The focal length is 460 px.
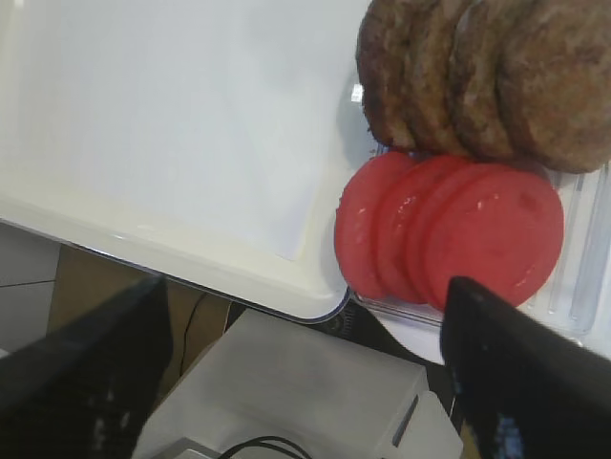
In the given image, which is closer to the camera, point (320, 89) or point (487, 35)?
point (487, 35)

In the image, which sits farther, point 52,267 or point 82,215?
point 52,267

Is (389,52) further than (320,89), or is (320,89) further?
(320,89)

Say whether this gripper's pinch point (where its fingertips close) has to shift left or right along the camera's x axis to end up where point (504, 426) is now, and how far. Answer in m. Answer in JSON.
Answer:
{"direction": "right", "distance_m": 0.038}

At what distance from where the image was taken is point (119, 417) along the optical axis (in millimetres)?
94

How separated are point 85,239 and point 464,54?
29.1cm

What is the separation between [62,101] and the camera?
37.5 cm

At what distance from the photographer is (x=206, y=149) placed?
335 mm

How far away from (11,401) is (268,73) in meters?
0.288

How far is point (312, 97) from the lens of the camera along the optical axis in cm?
31.2

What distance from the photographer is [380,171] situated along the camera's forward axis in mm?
235

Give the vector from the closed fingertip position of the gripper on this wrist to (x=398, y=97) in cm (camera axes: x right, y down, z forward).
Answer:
(4.5, -8.4, 10.8)

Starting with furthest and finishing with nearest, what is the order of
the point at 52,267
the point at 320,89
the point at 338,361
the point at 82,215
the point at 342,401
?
the point at 52,267 → the point at 338,361 → the point at 342,401 → the point at 82,215 → the point at 320,89

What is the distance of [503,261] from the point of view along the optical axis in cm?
24.7

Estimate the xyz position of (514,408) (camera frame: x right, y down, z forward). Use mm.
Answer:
(37, 35, 85)

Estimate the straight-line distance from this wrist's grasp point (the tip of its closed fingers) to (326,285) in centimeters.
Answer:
18.2

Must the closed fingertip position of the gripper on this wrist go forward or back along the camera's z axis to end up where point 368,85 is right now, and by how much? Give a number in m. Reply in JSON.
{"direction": "forward", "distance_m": 0.103}

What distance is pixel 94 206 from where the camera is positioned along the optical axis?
36.3 centimetres

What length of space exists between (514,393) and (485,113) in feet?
0.549

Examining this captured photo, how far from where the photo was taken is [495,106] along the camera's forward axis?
8.84 inches

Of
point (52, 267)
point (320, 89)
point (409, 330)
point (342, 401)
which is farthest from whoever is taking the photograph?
point (52, 267)

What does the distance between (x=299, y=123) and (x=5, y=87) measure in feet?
0.871

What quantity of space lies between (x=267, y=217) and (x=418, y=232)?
0.120 meters

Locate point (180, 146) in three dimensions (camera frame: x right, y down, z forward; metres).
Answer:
(-0.093, -0.050, 0.341)

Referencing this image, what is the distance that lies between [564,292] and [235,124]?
0.232m

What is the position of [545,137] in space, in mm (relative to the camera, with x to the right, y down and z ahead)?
(113, -37, 224)

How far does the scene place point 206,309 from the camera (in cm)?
120.7
